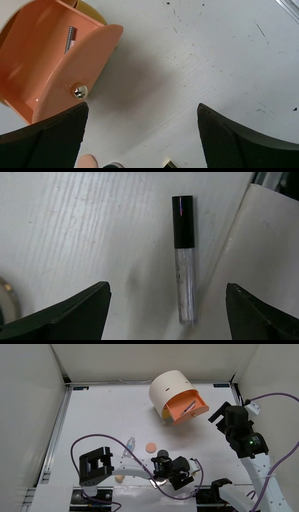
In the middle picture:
1. Can you tell how far the raised white strip at column 279, row 253 is from the camera?
6.6 inches.
2. Width of the black cap at column 183, row 222 please.
0.5 inches.
3. Tell me the actual length of the black cap at column 183, row 222.
1.3 inches.
4. Quick check: how far is the raised white strip at column 279, row 253 from the black cap at column 183, row 222?
2.8 inches.
